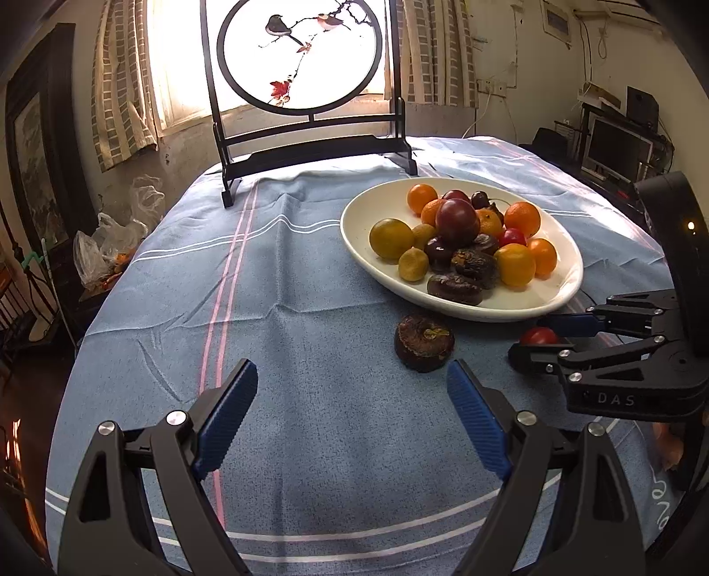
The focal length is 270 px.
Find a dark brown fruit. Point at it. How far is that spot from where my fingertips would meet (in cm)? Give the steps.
Where the fingertips would meet: at (351, 361), depth ≈ 13.1 cm
Dark brown fruit: at (424, 342), depth ≈ 16.8 cm
Ahead = object depth - fingertip depth = 16.8 - 13.1 = 3.7 cm
Right of the fingertips ≈ 4.7 cm
Down from the fingertips ≈ -0.2 cm
Total distance = sqrt(ahead^2 + right^2 + down^2) = sqrt(3.7^2 + 4.7^2 + (-0.2)^2) = 6.0 cm
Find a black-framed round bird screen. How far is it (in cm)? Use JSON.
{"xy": [306, 58], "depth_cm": 34.5}
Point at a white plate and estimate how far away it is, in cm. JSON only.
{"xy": [550, 305], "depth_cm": 15.8}
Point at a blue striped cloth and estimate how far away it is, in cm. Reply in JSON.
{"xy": [288, 275], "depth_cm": 24.3}
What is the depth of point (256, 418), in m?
0.151
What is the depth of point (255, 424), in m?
0.147
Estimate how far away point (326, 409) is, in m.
0.154
